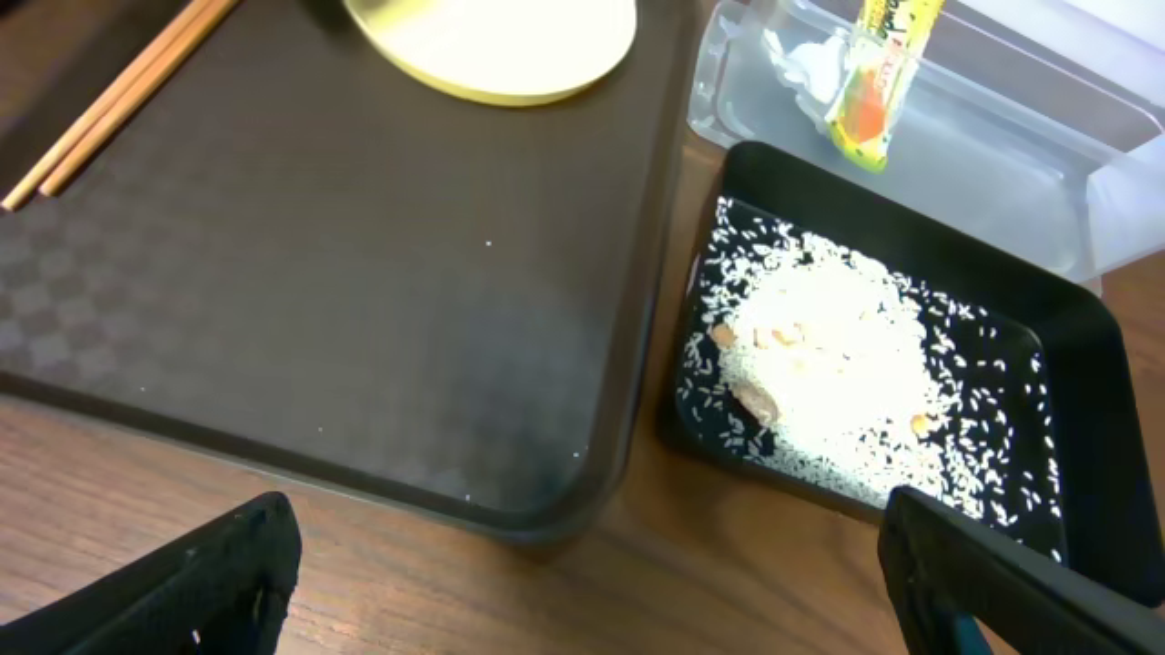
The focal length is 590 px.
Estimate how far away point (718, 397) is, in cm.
30.7
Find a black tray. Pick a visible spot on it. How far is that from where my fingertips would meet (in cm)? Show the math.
Where the fingertips would meet: at (575, 540), depth ≈ 9.5 cm
Black tray: at (330, 282), depth ≈ 27.8 cm
Ahead = object depth − fingertip depth = 27.8 − 9.5 = 18.3 cm
Right of the fingertips ≈ -11.6 cm
Down from the fingertips ≈ -5.4 cm
Straight-line distance = √(ahead² + right² + down²) = √(18.3² + (-11.6)² + (-5.4)²) = 22.3 cm
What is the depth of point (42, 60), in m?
0.284
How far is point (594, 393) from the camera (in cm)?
29.1
